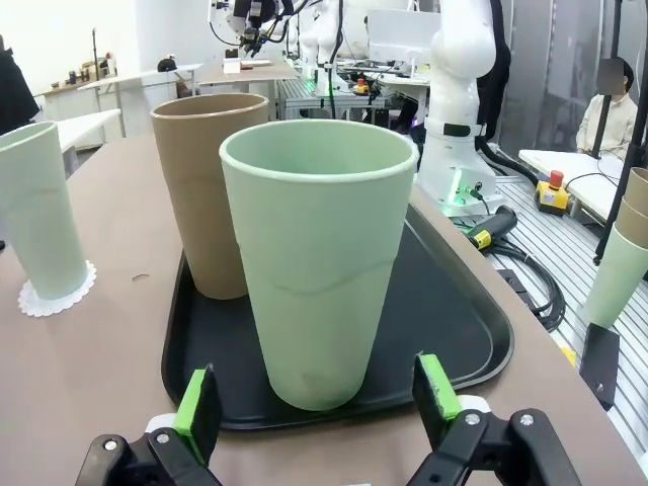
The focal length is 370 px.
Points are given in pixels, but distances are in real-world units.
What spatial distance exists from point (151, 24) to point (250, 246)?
13.533 feet

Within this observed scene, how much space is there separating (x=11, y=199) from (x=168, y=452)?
27.0cm

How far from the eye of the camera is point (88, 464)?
71 mm

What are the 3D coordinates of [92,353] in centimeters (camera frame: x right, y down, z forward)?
(-17.8, 8.2, 23.7)

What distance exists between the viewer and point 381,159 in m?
0.174

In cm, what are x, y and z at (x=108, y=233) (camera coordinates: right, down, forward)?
(-25.3, -1.7, 38.2)

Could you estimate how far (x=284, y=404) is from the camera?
0.216 meters

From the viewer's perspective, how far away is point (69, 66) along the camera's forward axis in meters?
2.830

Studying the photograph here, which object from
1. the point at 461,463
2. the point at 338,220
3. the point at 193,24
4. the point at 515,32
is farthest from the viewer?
the point at 193,24

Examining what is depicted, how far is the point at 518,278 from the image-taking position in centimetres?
56.5

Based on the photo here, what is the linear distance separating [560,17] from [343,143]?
3705 mm

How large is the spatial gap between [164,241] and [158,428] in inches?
12.26

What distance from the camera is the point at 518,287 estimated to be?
0.535m

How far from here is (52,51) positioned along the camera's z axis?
2.646m

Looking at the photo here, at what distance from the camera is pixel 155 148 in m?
0.643

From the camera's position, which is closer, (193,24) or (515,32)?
(515,32)

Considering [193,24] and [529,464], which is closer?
[529,464]
